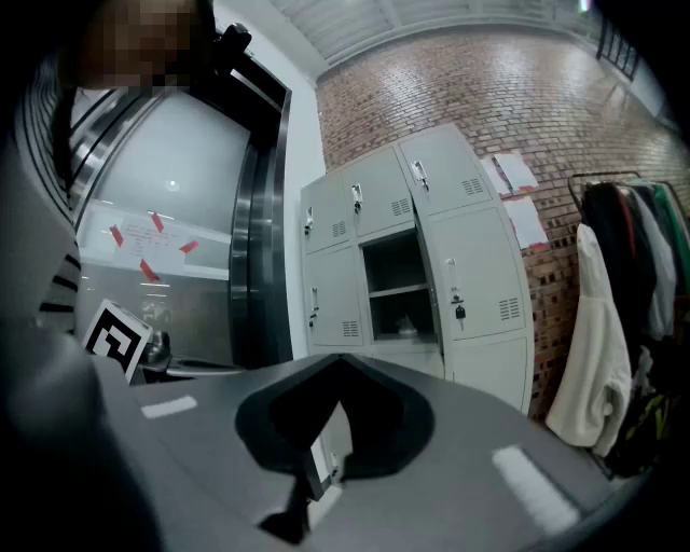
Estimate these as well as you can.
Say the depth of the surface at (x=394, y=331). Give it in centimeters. 79.2cm.
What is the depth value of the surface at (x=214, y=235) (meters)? 0.653m.
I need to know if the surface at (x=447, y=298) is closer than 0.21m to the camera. No.
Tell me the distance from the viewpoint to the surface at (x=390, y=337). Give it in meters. 0.665m.
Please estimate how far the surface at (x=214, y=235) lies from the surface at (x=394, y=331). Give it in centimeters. 101.8cm.
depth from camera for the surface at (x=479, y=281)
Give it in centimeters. 44.2cm.
